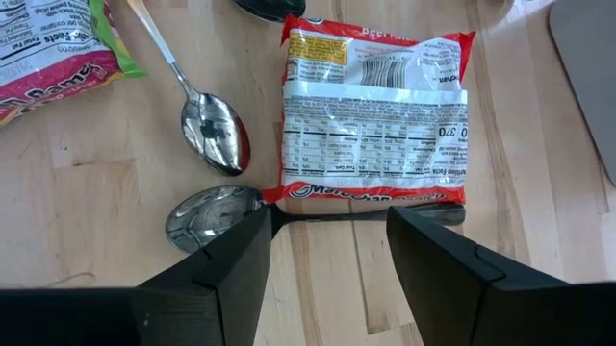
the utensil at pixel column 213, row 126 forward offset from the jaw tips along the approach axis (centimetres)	9.2
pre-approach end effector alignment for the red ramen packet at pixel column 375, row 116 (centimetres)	3.1 to the right, then 2.0 up
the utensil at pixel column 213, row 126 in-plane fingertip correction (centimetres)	6.7 to the left, then 1.5 up
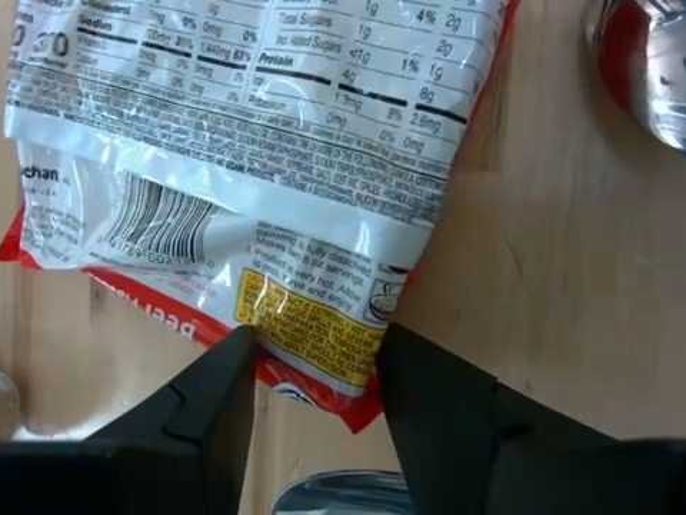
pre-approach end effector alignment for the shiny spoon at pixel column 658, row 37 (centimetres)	5.9 to the right, then 6.5 up
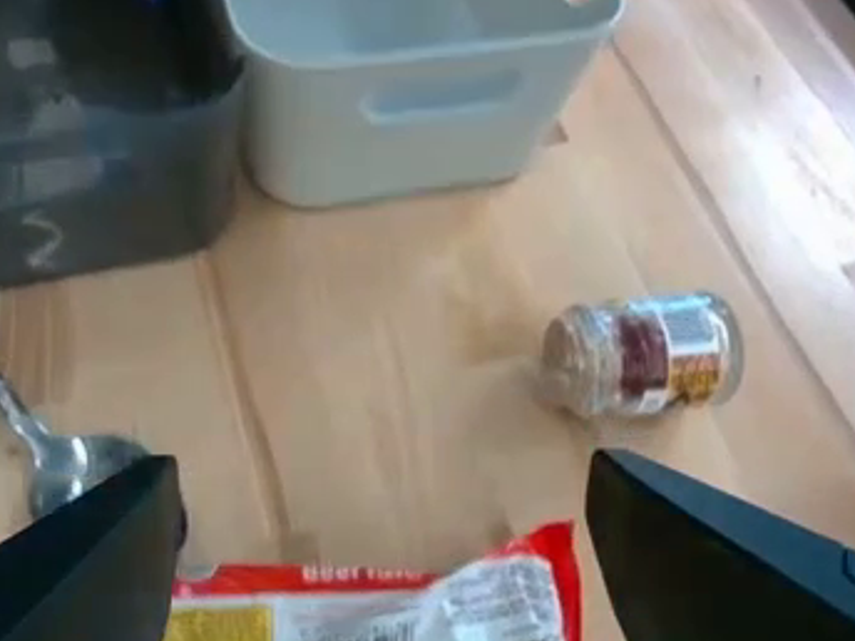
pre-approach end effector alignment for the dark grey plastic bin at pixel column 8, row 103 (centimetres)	14.7 to the left, then 3.8 up
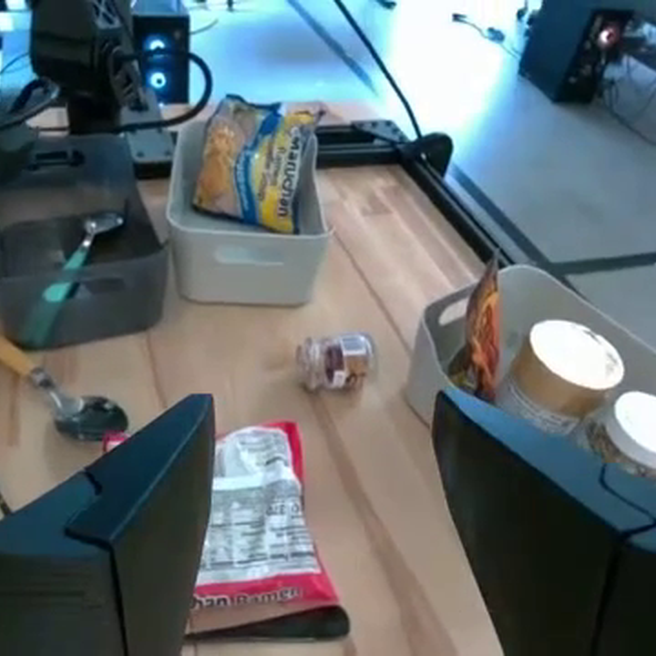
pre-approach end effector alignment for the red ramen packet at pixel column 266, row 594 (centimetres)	1.9 to the left, then 20.1 down
